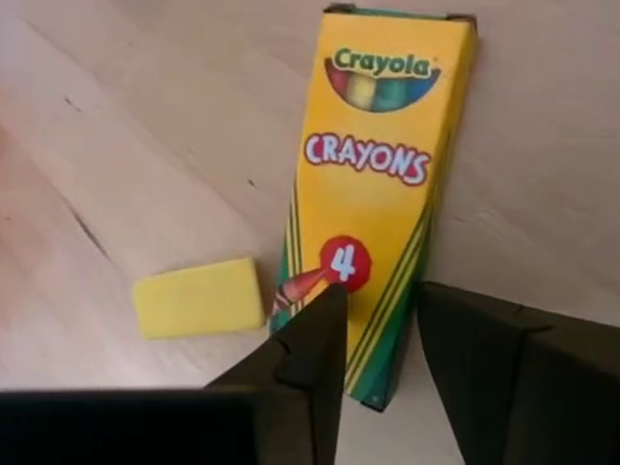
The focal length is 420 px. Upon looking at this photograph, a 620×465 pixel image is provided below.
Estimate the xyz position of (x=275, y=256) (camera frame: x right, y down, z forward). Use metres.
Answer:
(-0.010, 0.007, 0.132)

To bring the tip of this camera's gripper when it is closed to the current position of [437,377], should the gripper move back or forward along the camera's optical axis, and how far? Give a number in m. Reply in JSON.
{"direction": "back", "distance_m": 0.018}

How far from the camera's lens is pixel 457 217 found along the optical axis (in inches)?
4.07

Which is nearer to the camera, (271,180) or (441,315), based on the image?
(441,315)

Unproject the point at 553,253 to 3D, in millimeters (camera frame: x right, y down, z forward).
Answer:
(57, 5, 93)

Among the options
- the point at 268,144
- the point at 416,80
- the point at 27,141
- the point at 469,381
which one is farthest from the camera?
the point at 27,141

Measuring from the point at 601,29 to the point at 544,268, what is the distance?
54mm

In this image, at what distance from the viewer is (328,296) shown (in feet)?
0.313

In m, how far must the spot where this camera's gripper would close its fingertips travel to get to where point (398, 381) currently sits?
0.023

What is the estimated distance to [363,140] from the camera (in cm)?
9.9

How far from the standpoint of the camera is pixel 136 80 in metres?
0.158

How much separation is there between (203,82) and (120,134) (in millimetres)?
43

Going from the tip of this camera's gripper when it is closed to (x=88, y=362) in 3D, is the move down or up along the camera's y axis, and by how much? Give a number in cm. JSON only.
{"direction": "down", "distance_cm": 3.5}

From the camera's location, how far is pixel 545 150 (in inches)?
3.64

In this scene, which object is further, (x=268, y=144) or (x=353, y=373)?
(x=268, y=144)

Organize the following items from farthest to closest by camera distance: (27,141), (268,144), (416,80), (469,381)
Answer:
(27,141), (268,144), (416,80), (469,381)

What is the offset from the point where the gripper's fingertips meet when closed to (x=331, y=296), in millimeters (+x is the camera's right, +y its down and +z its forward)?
(-16, -4, -12)

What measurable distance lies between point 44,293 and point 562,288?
0.201m

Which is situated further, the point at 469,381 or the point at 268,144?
the point at 268,144

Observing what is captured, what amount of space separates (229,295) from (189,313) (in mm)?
19

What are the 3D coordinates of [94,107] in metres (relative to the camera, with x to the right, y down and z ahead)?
(-0.082, -0.048, 0.170)

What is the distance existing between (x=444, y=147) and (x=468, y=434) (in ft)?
0.199

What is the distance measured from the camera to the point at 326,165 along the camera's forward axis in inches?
4.11

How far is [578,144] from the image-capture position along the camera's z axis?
8.9cm

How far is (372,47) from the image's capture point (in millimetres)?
97

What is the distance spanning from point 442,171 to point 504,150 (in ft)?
0.052

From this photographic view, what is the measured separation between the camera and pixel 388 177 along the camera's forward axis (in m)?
0.097
